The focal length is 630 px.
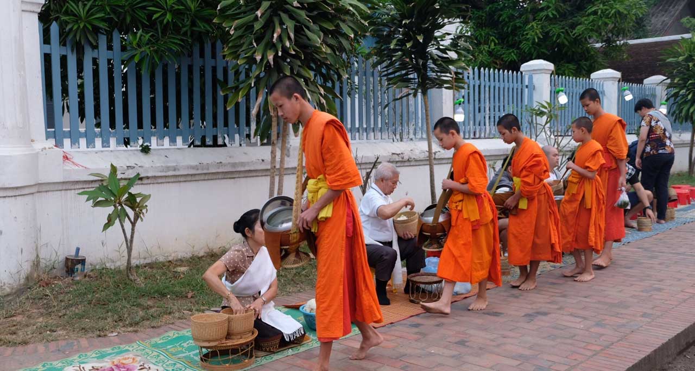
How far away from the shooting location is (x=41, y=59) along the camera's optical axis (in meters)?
5.72

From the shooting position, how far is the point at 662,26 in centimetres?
2642

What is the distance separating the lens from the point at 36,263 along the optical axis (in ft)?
17.7

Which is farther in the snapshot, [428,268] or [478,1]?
[478,1]

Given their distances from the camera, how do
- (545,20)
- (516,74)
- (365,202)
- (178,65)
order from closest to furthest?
(365,202) → (178,65) → (516,74) → (545,20)

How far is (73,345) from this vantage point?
4.28 metres

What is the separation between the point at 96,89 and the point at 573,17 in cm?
1330

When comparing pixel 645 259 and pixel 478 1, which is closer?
pixel 645 259

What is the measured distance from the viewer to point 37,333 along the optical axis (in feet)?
14.6

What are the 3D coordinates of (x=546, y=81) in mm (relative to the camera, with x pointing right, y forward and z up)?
(3718, 11836, 1948)

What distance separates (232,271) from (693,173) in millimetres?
15150

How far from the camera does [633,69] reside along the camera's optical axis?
71.5 feet

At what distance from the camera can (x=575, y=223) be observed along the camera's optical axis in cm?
641

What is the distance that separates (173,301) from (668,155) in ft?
24.5

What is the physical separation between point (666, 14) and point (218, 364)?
93.4ft

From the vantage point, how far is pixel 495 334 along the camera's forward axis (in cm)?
457

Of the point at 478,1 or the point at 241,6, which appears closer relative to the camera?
the point at 241,6

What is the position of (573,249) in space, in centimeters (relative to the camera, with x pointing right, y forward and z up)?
(230, 644, -65)

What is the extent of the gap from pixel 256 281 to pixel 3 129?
103 inches

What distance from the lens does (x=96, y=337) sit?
14.6ft

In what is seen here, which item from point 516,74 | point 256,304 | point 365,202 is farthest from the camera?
point 516,74

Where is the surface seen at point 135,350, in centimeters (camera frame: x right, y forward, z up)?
(-139, 417, -108)

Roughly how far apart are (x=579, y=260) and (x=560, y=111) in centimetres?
672
